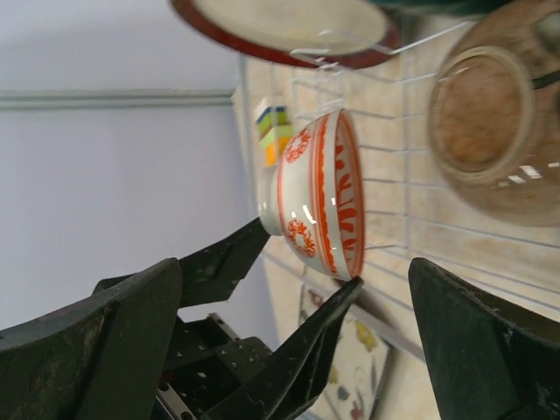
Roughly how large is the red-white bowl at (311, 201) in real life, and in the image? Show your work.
Real span ≈ 8.5 cm
Edges: (306, 127), (315, 269)
Span in the image = √((315 - 306)² + (269 - 127)²) = 142 px
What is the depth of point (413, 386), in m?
0.414
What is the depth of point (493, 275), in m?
0.300
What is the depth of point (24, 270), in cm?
72.8
